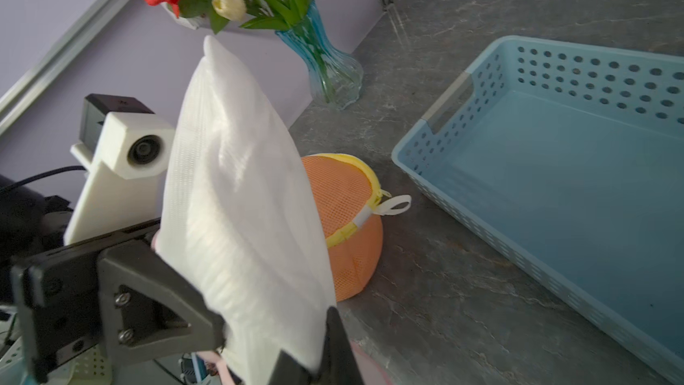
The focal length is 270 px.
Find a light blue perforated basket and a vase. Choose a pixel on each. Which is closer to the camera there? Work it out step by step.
Light blue perforated basket: at (561, 163), depth ≈ 31.3 cm
Vase: at (333, 68), depth ≈ 54.1 cm
Comparison: 31.3 < 54.1
Answer: light blue perforated basket
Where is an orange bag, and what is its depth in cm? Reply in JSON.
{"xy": [352, 260], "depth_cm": 32.7}
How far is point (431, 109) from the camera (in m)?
0.351
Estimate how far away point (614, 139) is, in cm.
29.6
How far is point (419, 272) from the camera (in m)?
0.342
